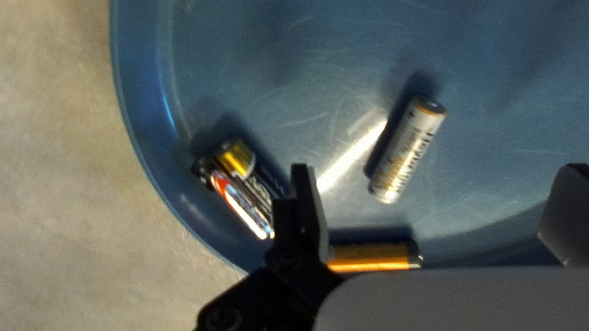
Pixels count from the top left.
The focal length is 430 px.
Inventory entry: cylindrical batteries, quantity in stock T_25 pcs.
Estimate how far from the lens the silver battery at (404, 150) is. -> 18.1 centimeters.
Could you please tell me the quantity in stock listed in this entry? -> T_25 pcs
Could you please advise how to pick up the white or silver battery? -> Grip it gently across its sides.
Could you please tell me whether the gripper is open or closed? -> The gripper is open, with its fingers spread apart.
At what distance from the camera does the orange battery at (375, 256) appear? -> 22.0 centimeters.
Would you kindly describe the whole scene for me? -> A round blue dish sits on a pale beige surface, with several cylindrical batteries lying inside it. One is white or silver, one is orange and black, and others are in a dark group on the left. Parts of a dark gripper reach in from the lower and right edges.
